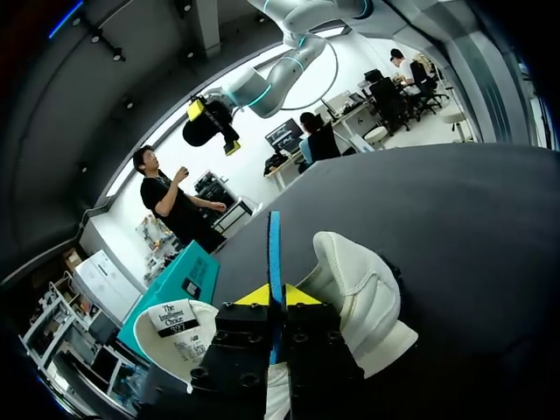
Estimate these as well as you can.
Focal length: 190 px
<question>How far is the tongue at (174, 327) away from the shoe at (364, 294)?</question>
<answer>The 3D distance between the tongue at (174, 327) and the shoe at (364, 294) comes to 0.14 meters.</answer>
<question>Is the camera more than 0.49 meters away from pixel (236, 242)? Return a boolean.</question>
<answer>True</answer>
<question>Camera-to-pixel (220, 279) range?</question>
<answer>Pixel (220, 279) has a depth from the camera of 0.53 meters.</answer>
